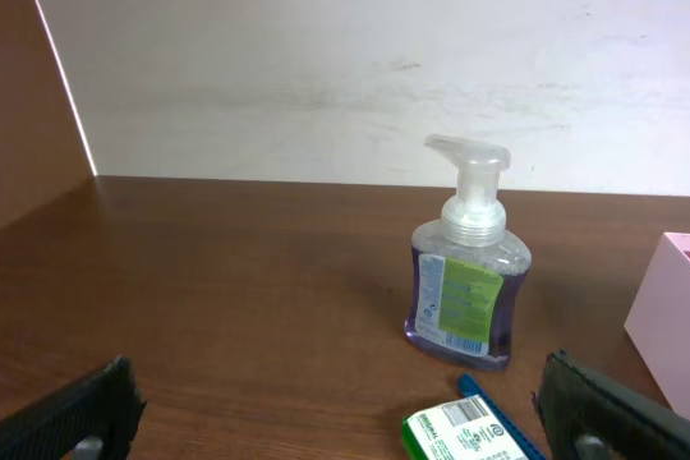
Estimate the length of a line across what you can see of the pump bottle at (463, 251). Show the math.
Real size ≈ 7.8 cm
Endpoints: (413, 245), (531, 261)
Apparent size = √((531 − 413)² + (261 − 245)²) = 119 px
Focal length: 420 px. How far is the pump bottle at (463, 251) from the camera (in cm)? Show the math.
Depth = focal length × real size ÷ apparent size = 420 × 7.8 ÷ 119 = 27.5 cm
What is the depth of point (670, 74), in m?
0.498
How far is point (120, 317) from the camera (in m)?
0.383
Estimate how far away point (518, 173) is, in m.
0.588
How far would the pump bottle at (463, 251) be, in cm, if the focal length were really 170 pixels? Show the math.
Depth = focal length × real size ÷ apparent size = 170 × 7.8 ÷ 119 = 11.1 cm
